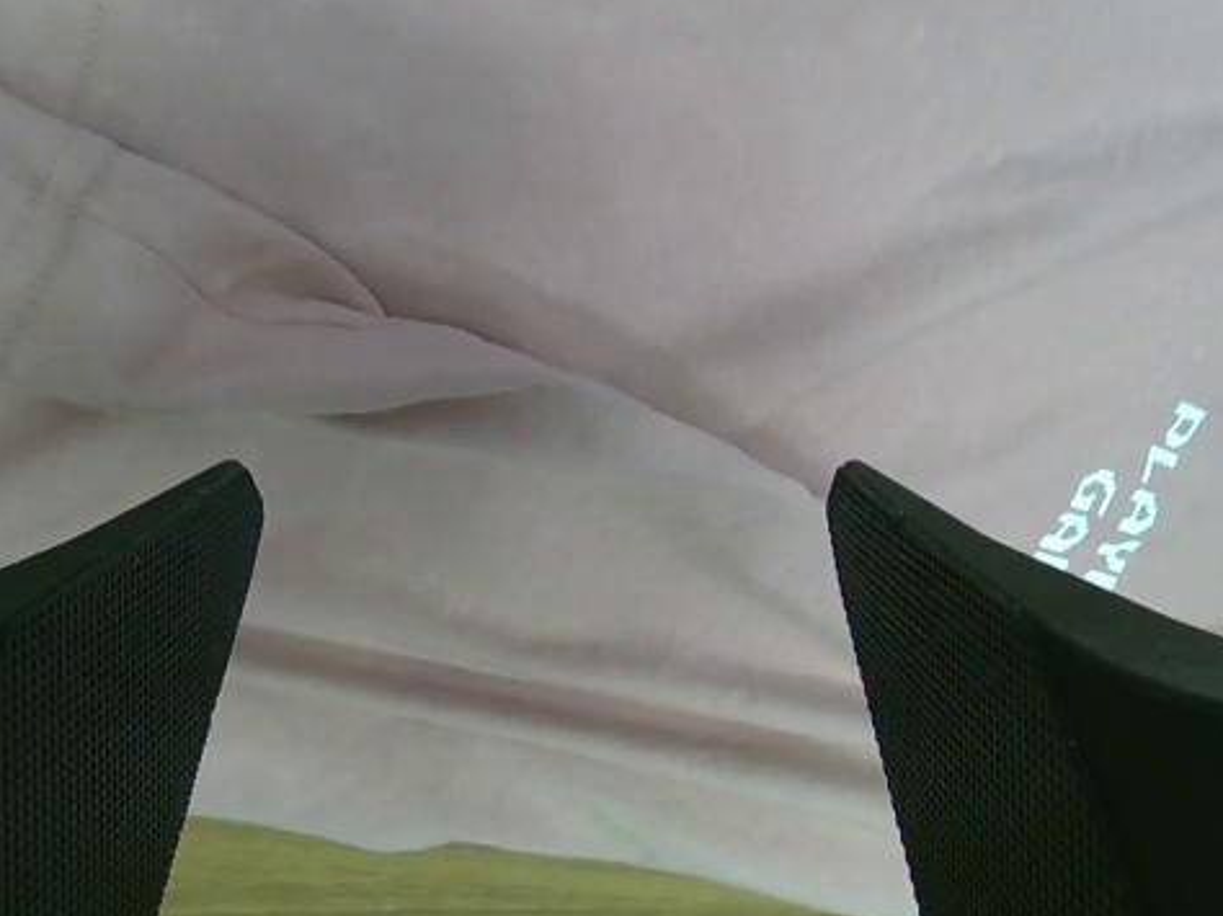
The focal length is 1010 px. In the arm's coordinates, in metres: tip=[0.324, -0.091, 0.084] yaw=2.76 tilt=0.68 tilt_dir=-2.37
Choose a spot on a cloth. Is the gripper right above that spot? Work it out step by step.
Cloth: at (530, 140)
Going straight down, the gripper lands at: (449, 368)
Error right in the picture ≈ 0.018 m
Error up in the picture ≈ 0.046 m
Picture right, in the arm's axes = (cos(yaw), sin(yaw)) = (cos(2.76), sin(2.76)) = (-0.928, 0.372)
Picture up, in the arm's axes = (-sin(yaw), cos(yaw)) = (-0.372, -0.928)
Move = error right * picture right + error up * picture up = 0.018 * (-0.928, 0.372) + 0.046 * (-0.372, -0.928) = (-0.034, -0.036) m
Goal = tip + move = (0.324, -0.091) + (-0.034, -0.036) = (0.290, -0.127) m
Distance to move = sqrt((-0.034)^2 + (-0.036)^2) = 0.050 m
Lined up (within 0.02 m)? 0.050 >= 0.02, so no
